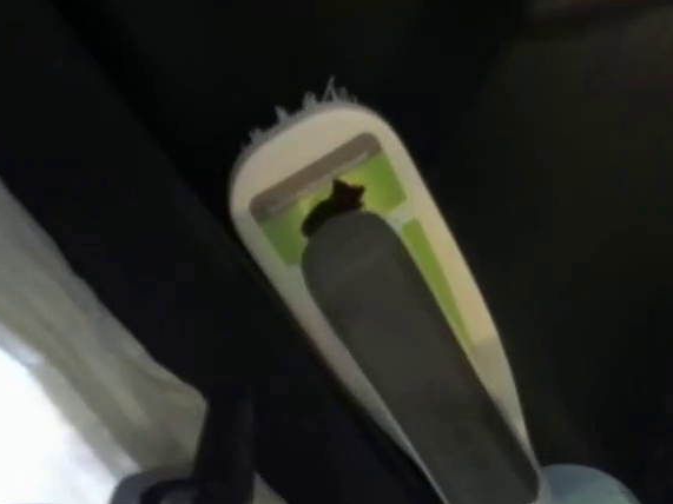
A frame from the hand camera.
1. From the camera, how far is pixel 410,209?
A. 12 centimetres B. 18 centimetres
B.
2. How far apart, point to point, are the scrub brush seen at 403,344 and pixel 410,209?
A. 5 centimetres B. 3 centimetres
B.
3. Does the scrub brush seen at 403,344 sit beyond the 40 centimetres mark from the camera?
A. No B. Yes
A.
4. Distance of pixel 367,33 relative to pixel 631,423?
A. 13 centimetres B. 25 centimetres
A.
